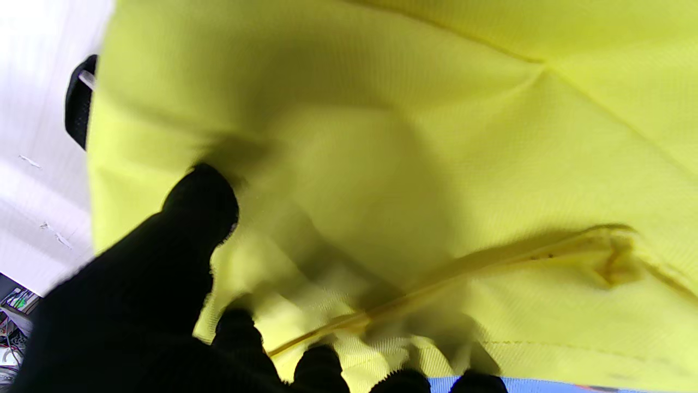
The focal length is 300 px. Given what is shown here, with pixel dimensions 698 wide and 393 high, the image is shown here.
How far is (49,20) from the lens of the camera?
0.138 meters

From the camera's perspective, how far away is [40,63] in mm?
158

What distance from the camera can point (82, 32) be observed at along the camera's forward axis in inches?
5.38

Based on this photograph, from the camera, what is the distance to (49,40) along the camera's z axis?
0.478ft

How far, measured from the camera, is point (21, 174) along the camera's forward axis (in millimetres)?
248

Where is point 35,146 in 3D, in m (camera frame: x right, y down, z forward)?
(-0.217, -0.041, 0.213)

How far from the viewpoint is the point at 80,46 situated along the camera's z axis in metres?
0.142

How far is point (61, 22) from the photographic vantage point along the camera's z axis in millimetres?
136

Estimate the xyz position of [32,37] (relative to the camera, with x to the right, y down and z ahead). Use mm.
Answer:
(-153, -84, 147)

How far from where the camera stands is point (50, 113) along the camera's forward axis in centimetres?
18.4

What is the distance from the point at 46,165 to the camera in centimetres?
22.6

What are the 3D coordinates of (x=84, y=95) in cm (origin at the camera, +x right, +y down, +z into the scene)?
(-14.0, -6.0, 16.4)
